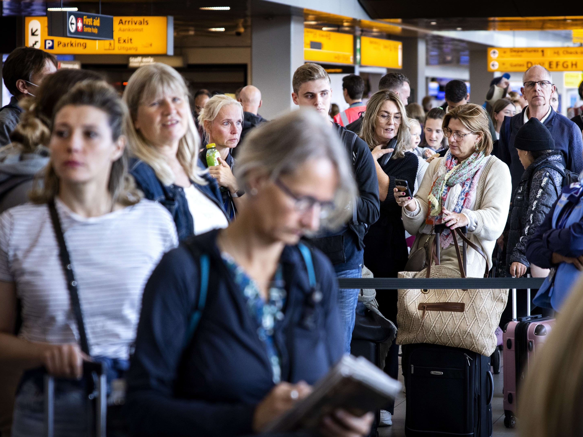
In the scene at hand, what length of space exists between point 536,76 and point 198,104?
497 centimetres

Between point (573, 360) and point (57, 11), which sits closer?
point (573, 360)

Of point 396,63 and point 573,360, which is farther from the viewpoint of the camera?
point 396,63

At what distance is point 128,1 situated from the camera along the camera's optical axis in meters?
12.9

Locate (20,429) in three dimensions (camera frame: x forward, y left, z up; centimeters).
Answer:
(206, 72, -56)

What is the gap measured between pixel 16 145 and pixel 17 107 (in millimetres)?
1585

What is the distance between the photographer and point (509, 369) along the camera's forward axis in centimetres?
457

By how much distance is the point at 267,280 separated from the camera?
5.54 feet

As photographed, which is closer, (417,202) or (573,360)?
(573,360)

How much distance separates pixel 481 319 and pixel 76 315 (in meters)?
2.61

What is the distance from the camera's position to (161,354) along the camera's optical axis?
61.8 inches

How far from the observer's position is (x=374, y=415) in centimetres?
435

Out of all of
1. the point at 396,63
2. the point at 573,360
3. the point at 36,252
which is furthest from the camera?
the point at 396,63

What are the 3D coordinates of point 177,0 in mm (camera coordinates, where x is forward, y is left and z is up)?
(12461, 1837, 3522)

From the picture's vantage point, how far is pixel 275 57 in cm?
1430

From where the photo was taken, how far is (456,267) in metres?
4.66

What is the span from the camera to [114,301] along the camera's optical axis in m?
2.12

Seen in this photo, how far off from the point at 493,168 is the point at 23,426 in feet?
11.5

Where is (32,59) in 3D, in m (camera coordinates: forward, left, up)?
(3.97, 1.32, 0.81)

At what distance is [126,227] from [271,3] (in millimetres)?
11171

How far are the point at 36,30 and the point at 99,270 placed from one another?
1124 centimetres

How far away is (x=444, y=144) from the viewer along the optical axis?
954 centimetres

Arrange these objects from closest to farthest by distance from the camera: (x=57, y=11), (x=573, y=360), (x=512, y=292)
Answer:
(x=573, y=360)
(x=512, y=292)
(x=57, y=11)
